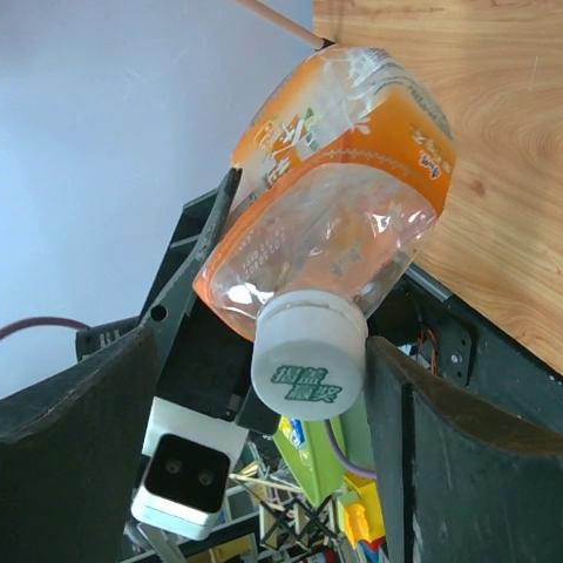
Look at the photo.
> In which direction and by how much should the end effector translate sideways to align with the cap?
Right: 1.5 centimetres.
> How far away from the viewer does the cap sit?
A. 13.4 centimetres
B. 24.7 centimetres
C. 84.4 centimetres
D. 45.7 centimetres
A. 13.4 centimetres
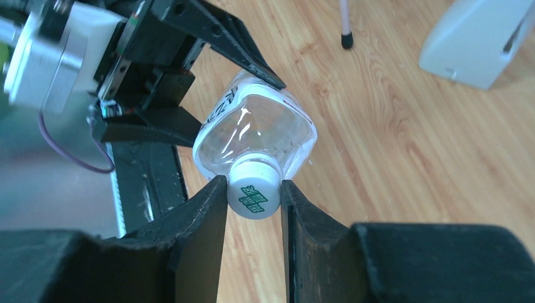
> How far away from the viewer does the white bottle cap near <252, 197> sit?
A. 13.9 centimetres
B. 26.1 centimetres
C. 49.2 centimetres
A. 13.9 centimetres
